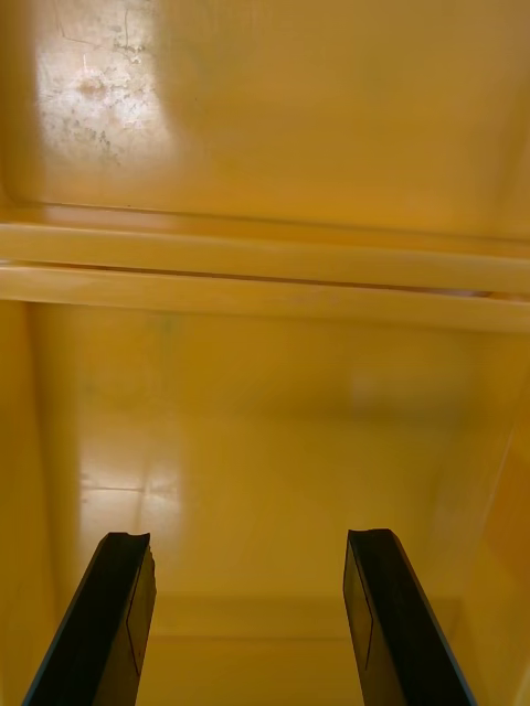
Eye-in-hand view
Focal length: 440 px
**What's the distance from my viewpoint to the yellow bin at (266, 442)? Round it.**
Roughly 27 centimetres.

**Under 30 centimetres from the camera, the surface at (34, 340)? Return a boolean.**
true

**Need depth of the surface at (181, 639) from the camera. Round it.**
Somewhere near 33 centimetres.

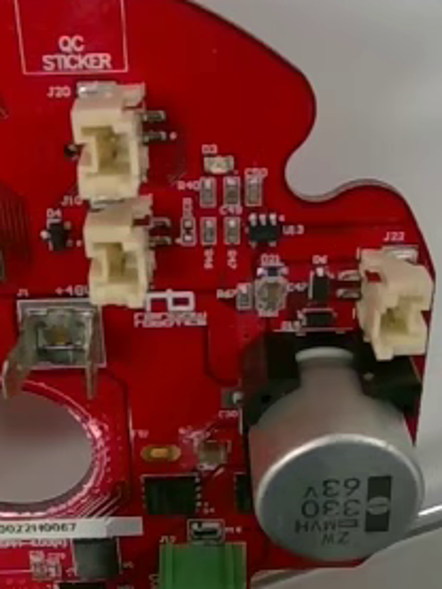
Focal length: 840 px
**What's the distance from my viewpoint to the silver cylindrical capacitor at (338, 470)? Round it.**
Roughly 9 centimetres.

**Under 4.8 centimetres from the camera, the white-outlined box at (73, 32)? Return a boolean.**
false

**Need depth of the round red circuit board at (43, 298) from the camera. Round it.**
Somewhere near 10 centimetres.

